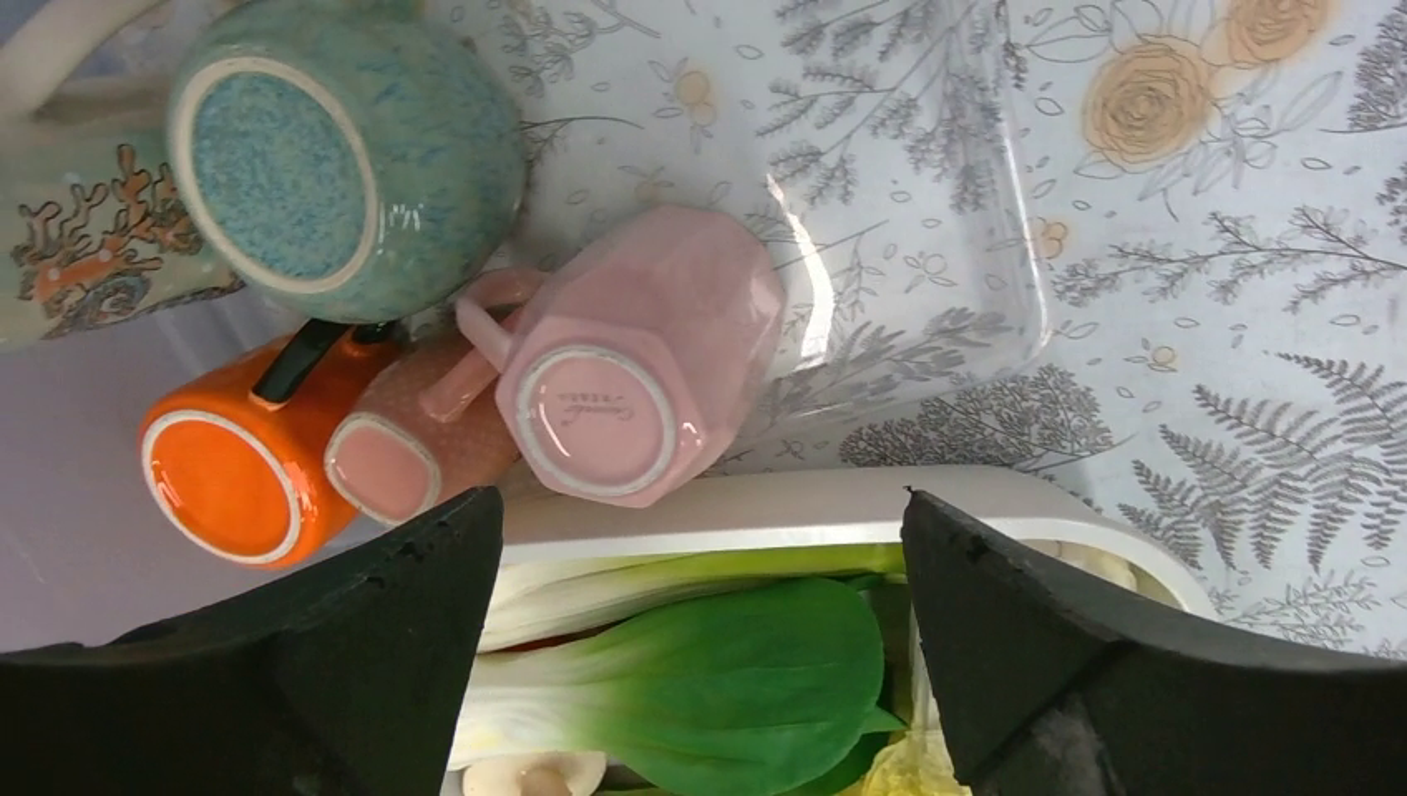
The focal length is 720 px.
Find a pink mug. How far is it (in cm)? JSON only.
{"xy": [632, 360], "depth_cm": 19.1}
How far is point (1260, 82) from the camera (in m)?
0.23
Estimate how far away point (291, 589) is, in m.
0.09
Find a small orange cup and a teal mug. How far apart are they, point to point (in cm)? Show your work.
Small orange cup: at (236, 431), depth ≈ 26.5 cm
Teal mug: at (344, 136), depth ≈ 21.0 cm
Difference in the image plane ≈ 11.3 cm
Depth difference = 26.5 - 21.0 = 5.5 cm
Distance = √(difference in the image plane² + depth difference²) = √(11.3² + 5.5²) = 12.6 cm
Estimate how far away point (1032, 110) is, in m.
0.25
